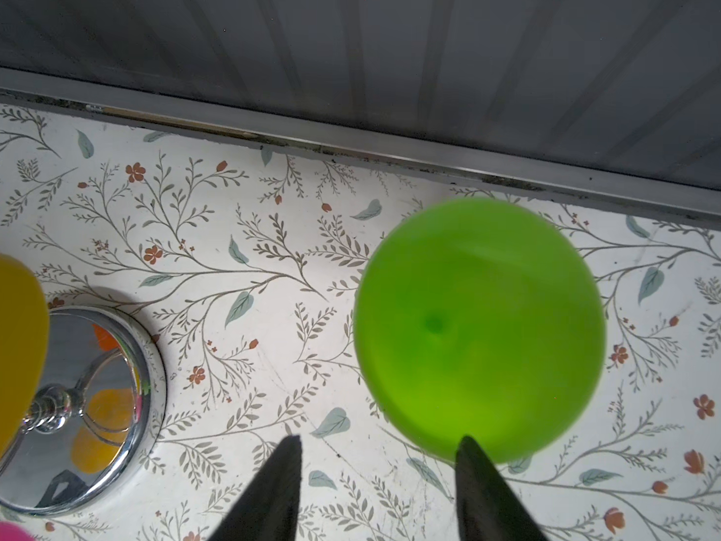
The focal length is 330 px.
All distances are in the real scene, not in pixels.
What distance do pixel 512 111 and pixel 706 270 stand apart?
8.05 inches

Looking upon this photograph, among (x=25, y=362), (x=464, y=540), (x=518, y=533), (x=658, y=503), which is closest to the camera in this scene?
(x=518, y=533)

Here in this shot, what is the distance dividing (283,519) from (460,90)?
0.267 m

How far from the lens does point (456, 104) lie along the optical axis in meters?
0.263

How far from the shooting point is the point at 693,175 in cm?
27.5

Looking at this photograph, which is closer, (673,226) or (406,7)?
(406,7)

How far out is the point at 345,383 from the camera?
0.270 meters

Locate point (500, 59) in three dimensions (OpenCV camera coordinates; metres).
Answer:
(0.094, -0.131, 0.213)

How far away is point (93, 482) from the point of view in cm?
25.5

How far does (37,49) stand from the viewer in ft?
1.081

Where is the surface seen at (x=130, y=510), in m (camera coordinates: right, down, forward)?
(-0.177, 0.174, 0.269)

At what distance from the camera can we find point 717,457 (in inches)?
9.37

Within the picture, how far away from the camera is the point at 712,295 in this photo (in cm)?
25.5

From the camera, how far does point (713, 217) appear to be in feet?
0.930

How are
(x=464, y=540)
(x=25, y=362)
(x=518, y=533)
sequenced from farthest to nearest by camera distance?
1. (x=25, y=362)
2. (x=464, y=540)
3. (x=518, y=533)

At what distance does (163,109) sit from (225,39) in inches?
4.84

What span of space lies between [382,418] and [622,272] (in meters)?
0.229

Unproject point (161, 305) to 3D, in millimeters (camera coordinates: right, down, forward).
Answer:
(-168, 28, 293)

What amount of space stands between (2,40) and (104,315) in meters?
0.272

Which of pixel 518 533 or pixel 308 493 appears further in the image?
pixel 308 493

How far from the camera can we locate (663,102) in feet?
0.698

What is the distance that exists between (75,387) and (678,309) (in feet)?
1.571

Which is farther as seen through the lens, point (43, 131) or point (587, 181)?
point (43, 131)
